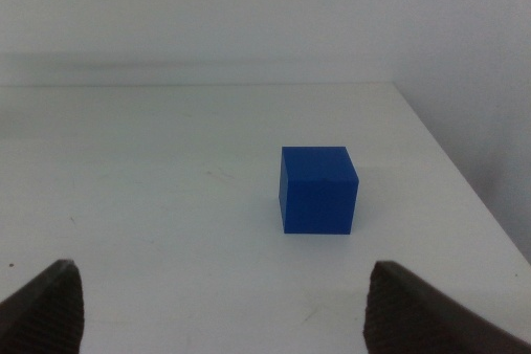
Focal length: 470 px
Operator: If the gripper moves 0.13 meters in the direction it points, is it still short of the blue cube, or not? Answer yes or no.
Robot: yes
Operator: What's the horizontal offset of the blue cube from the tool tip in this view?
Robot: 0.079 meters right
